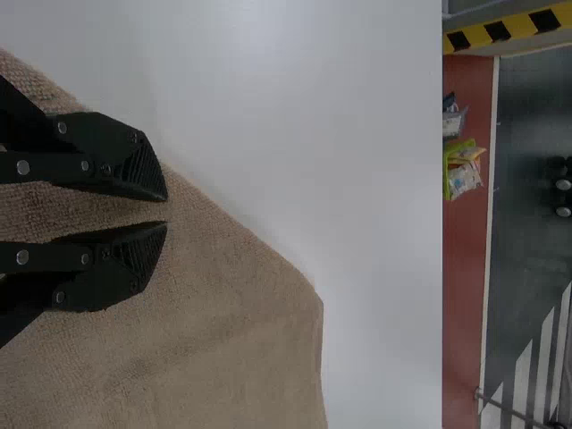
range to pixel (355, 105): 32.8 centimetres
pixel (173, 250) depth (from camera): 22.2 centimetres
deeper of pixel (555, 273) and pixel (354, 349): pixel (555, 273)
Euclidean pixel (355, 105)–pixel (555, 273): 546.1 centimetres
